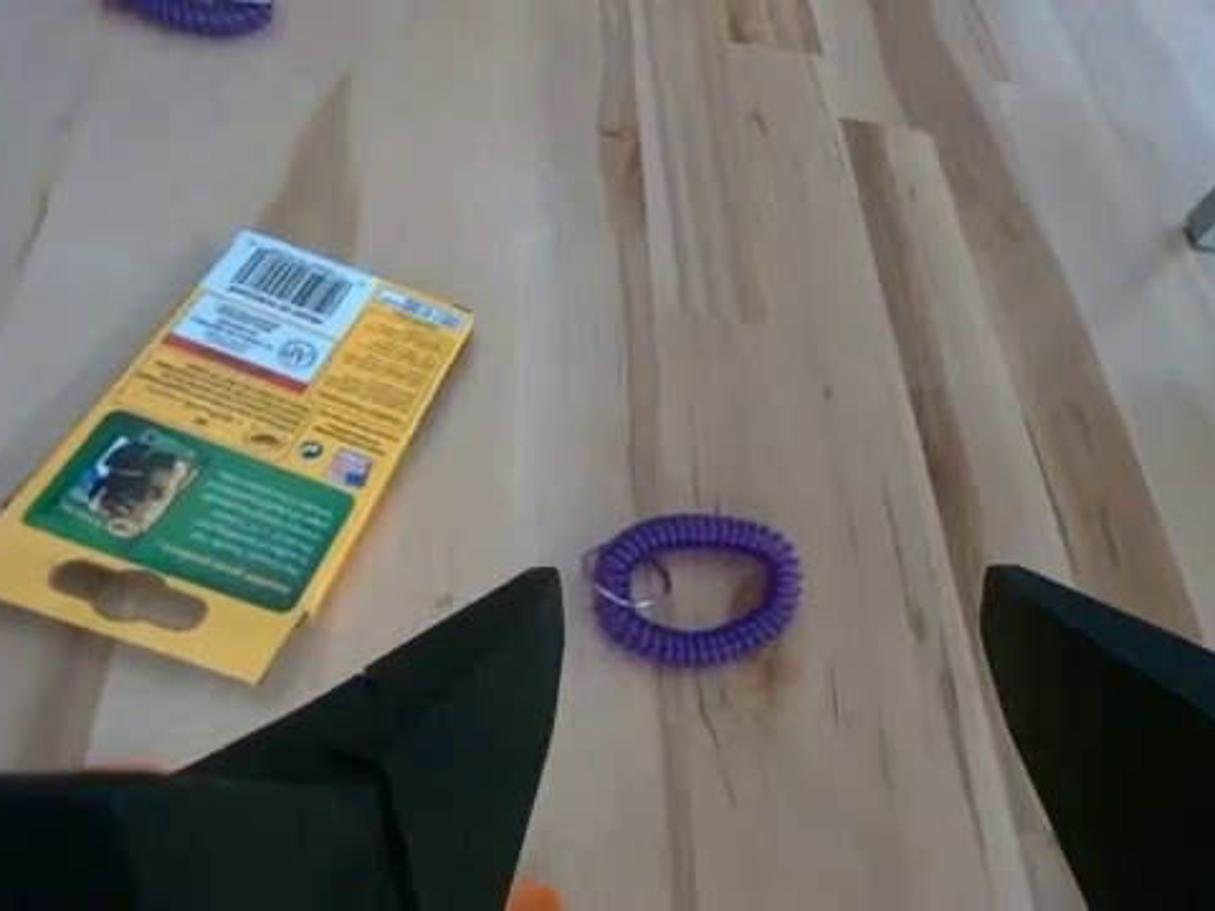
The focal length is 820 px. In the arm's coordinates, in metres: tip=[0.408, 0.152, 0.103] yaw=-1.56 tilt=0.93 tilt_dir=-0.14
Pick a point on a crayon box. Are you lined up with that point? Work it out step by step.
Crayon box: at (208, 449)
Spot straight below the gripper: (669, 759)
Gap right in the picture ≈ -0.120 m
Gap up in the picture ≈ 0.063 m
Picture right, in the arm's axes = (cos(yaw), sin(yaw)) = (cos(-1.56), sin(-1.56)) = (0.011, -1.000)
Picture up, in the arm's axes = (-sin(yaw), cos(yaw)) = (1.000, 0.011)
Move = gap right * picture right + gap up * picture up = -0.120 * (0.011, -1.000) + 0.063 * (1.000, 0.011) = (0.062, 0.121) m
Target = tip + move = (0.408, 0.152) + (0.062, 0.121) = (0.470, 0.273) m
Length of the move = sqrt(0.062^2 + 0.121^2) = 0.136 m
Lined up (within 0.02 m)? 0.136 >= 0.02, so no
